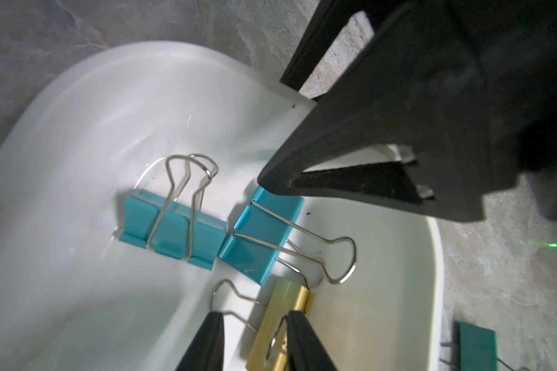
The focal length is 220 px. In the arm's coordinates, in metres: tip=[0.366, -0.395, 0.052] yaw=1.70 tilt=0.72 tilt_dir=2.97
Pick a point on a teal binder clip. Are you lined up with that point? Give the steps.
Teal binder clip: pixel (167, 225)
Spot straight below the gripper: (240, 302)
Offset right in the picture ≈ -0.041 m
Offset up in the picture ≈ 0.041 m
Picture right, in the arm's axes = (cos(yaw), sin(yaw)) = (cos(1.70), sin(1.70)) = (-0.129, 0.992)
Picture up, in the arm's axes = (-sin(yaw), cos(yaw)) = (-0.992, -0.129)
Move = offset right × picture right + offset up × picture up = -0.041 × (-0.129, 0.992) + 0.041 × (-0.992, -0.129) = (-0.035, -0.046) m
Target = tip + move = (0.366, -0.395) + (-0.035, -0.046) = (0.331, -0.441) m
Distance to move = √((-0.035)² + (-0.046)²) = 0.058 m
Lined up (within 0.02 m)? 0.058 ≥ 0.02, so no
